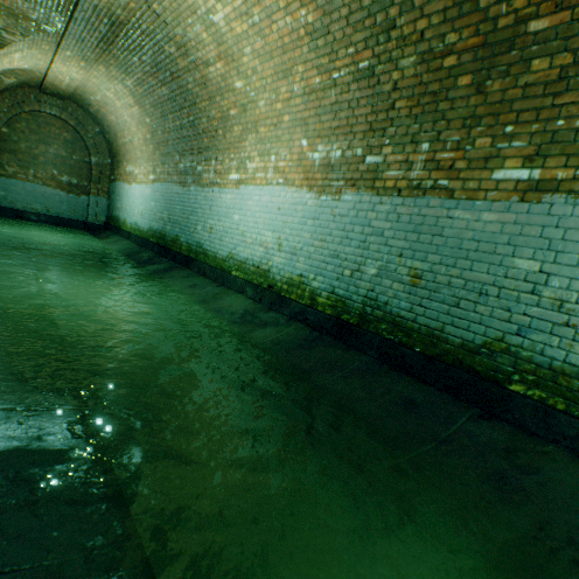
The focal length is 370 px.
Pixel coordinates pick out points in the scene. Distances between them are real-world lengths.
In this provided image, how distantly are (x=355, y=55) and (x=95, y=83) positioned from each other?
9.60m

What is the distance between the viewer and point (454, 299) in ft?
12.6

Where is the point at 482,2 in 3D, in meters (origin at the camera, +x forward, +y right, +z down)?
(3.60, 1.63, -2.43)

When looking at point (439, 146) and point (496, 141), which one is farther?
point (439, 146)

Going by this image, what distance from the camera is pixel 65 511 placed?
1.57 metres

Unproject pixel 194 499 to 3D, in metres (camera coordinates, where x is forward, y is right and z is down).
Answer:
(2.05, -0.56, 1.23)

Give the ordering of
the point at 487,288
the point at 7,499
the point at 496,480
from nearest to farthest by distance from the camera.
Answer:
the point at 7,499 → the point at 496,480 → the point at 487,288

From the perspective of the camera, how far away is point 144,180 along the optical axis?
11729mm

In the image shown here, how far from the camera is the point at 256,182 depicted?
266 inches

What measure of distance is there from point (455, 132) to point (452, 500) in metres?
3.34

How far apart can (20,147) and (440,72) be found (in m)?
15.2

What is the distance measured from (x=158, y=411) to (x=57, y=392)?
760 mm

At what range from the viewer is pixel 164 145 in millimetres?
10182

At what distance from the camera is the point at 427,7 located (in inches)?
155

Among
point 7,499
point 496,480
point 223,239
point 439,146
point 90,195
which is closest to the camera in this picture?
point 7,499

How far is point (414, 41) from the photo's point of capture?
4161 mm

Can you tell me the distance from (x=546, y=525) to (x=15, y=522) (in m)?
2.97

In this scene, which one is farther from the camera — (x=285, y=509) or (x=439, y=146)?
(x=439, y=146)

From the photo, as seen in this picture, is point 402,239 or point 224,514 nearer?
point 224,514

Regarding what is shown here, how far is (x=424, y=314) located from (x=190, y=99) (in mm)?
6881

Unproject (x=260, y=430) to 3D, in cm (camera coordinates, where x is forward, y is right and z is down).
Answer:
(302, -25, 118)

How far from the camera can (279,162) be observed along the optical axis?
20.5ft

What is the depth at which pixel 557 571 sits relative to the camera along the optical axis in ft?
6.67
